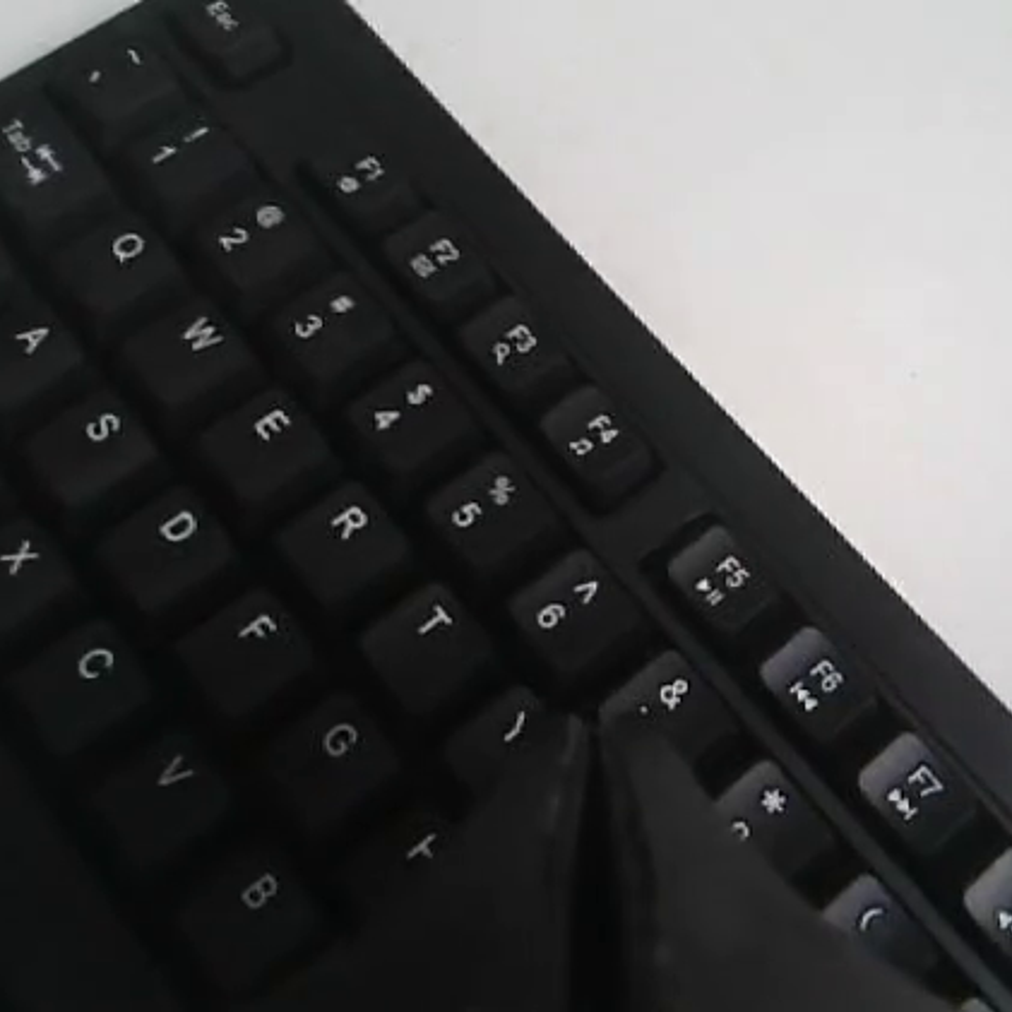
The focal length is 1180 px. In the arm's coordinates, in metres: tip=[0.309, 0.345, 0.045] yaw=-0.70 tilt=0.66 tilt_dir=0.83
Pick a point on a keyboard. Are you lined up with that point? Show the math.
Keyboard: pixel (253, 474)
Where the gripper would land if it went straight down: (571, 868)
Gap right in the picture ≈ -0.046 m
Gap up in the picture ≈ 0.053 m
Picture right, in the arm's axes = (cos(yaw), sin(yaw)) = (cos(-0.70), sin(-0.70)) = (0.765, -0.644)
Picture up, in the arm's axes = (-sin(yaw), cos(yaw)) = (0.644, 0.765)
Move = gap right × picture right + gap up × picture up = -0.046 × (0.765, -0.644) + 0.053 × (0.644, 0.765) = (-0.001, 0.070) m
New position = tip + move = (0.309, 0.345) + (-0.001, 0.070) = (0.308, 0.415) m
Distance to move = √((-0.001)² + 0.070²) = 0.070 m
Lined up (within 0.02 m)? 0.070 ≥ 0.02, so no
